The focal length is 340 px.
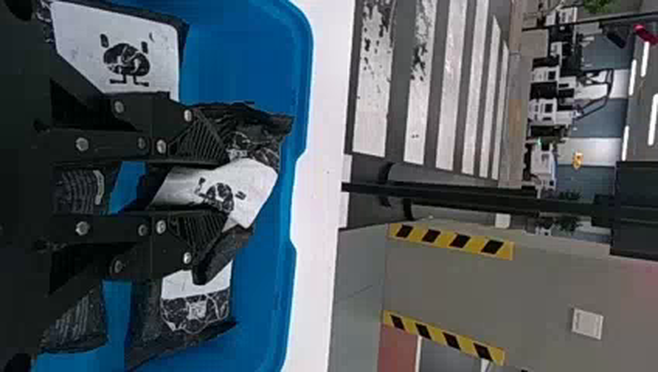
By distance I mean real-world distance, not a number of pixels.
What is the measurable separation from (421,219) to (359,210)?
0.91 meters

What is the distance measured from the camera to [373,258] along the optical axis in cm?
220.3

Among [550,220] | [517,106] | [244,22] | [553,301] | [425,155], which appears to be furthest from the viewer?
[550,220]

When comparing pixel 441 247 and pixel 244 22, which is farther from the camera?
pixel 441 247

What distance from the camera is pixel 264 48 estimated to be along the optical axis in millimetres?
293

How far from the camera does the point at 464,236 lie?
6.771 ft

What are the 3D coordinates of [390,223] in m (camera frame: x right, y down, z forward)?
(0.397, 0.281, 2.400)

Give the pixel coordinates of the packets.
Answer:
(117, 50)

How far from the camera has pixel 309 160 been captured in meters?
0.44

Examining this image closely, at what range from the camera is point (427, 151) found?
288.4 cm

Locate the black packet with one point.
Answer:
(256, 188)

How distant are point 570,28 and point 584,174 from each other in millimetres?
5788

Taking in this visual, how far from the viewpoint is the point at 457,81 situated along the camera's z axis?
340.8 cm

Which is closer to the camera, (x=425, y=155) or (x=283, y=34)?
(x=283, y=34)

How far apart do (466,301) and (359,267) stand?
0.69m

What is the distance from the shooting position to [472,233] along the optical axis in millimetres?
2225

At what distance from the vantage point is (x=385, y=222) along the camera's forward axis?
234.4 cm

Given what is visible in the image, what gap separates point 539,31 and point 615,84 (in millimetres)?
7142

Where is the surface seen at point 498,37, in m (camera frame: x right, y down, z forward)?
(2.438, -2.177, 4.959)
